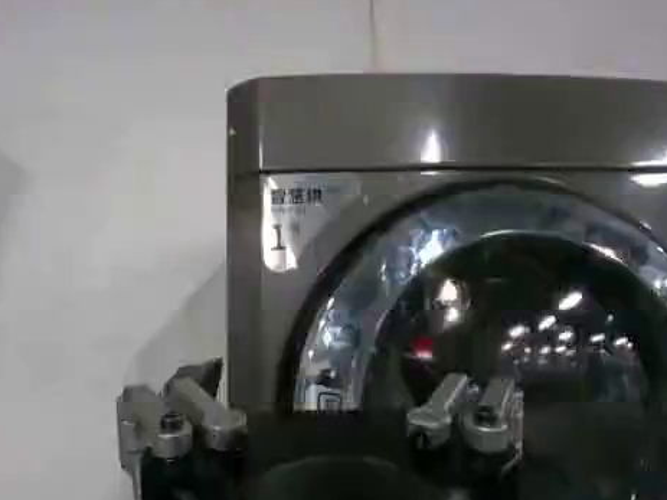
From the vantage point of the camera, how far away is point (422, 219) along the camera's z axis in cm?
58.7

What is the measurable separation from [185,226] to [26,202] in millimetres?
436

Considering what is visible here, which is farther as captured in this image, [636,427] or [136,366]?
[136,366]

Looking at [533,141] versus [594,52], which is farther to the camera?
[594,52]

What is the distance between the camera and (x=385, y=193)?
1.903 ft

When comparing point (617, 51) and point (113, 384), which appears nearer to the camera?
point (113, 384)

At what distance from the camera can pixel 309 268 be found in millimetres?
557

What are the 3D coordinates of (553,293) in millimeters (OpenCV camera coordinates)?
(285, 57, 642)

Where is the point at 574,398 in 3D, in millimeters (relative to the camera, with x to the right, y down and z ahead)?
(305, 190, 626)

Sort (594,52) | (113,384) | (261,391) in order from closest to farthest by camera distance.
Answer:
(261,391), (113,384), (594,52)

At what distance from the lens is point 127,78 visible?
4.509ft

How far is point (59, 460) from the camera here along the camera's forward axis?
1.08 metres

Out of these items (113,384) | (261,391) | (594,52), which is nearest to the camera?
(261,391)

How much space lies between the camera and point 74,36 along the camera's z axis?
1383mm

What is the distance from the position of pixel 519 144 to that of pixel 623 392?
34.3cm

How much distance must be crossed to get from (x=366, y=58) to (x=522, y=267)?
1.11m

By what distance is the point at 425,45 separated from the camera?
62.14 inches

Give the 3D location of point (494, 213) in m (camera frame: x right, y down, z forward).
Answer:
(0.196, -0.044, 0.601)

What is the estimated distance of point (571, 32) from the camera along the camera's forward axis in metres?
1.69

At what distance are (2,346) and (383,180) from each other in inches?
43.17

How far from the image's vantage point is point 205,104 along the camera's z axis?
139.2 cm

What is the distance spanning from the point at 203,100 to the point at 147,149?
0.23 metres

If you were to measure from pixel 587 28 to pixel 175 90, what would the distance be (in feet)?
4.61
